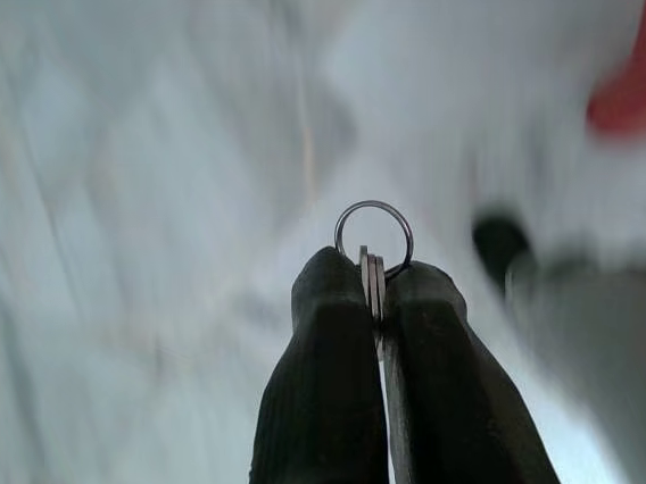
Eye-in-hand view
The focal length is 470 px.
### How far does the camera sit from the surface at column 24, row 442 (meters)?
0.900 meters

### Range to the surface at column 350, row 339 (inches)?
2.5 inches

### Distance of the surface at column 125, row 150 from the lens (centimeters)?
80.7 centimeters

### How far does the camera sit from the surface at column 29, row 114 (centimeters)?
85.9 centimeters

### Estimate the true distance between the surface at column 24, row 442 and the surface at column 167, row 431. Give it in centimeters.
33.0 centimeters

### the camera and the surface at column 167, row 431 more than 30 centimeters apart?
yes

